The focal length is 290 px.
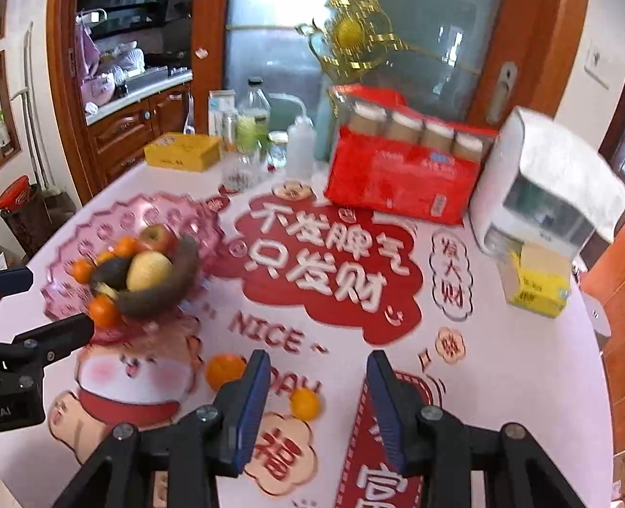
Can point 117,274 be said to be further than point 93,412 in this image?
Yes

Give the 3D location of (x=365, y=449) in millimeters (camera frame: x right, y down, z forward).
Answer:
(56, 205, 252)

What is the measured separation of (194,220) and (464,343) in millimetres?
433

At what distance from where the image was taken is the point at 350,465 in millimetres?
239

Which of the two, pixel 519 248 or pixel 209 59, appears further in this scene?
pixel 209 59

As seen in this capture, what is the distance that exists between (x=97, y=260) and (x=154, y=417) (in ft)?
0.81

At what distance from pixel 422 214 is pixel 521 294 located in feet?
0.81

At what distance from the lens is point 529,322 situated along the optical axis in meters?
0.40

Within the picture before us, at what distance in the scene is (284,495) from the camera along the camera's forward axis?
209 mm

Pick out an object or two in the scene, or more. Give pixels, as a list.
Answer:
- pink glass fruit bowl [79, 239]

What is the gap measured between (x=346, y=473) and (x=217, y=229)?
33.0 cm

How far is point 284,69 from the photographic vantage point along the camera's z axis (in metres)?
0.60

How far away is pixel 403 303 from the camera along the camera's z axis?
1.320 ft

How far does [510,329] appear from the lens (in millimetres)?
386

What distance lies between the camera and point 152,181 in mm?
569

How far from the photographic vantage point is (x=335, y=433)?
264 mm

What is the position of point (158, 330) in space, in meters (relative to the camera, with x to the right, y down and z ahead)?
(-0.197, 0.094, 0.325)

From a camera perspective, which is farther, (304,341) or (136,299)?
(304,341)
